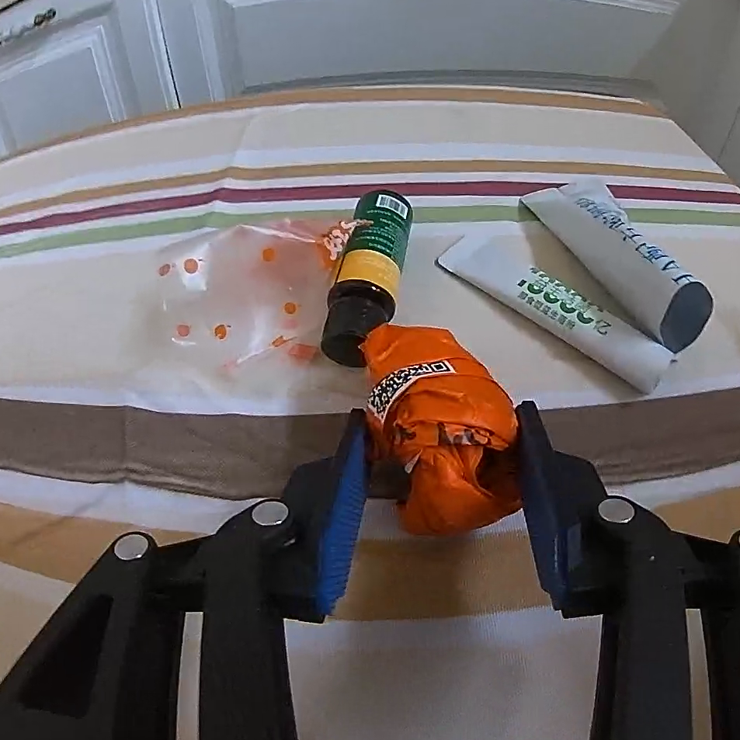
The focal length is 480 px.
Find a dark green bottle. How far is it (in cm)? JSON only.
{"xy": [370, 268], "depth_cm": 15.5}
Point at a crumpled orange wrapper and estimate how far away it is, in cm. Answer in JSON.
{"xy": [442, 411], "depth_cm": 10.2}
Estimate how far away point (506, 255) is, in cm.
18.7
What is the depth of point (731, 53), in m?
0.566
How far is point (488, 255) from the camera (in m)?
0.189
